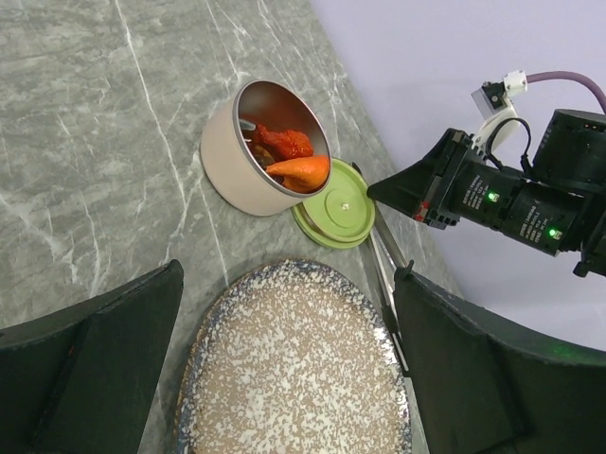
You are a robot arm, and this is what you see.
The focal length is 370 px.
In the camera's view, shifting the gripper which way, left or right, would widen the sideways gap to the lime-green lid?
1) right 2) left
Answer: 2
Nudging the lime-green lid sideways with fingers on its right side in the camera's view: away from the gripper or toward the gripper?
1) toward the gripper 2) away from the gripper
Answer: 1
